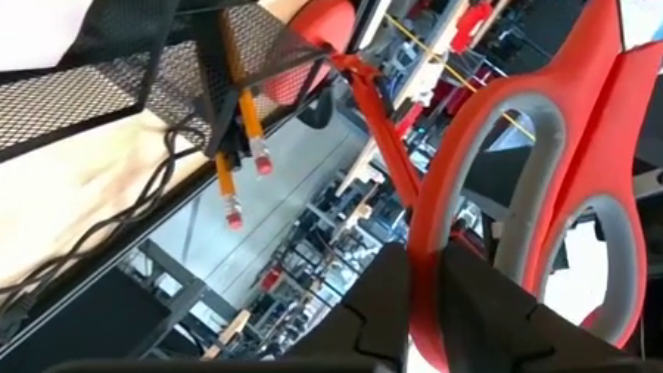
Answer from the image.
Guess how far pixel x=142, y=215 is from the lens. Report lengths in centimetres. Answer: Approximately 50.7 cm
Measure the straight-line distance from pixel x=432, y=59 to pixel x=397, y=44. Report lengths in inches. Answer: Approximately 61.1 in
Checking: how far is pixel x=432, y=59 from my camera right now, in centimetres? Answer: Approximately 236.6 cm
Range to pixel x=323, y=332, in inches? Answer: Approximately 2.6 in
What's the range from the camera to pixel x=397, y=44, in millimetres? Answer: Approximately 3832 mm
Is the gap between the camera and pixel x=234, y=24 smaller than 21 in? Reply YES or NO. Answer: YES
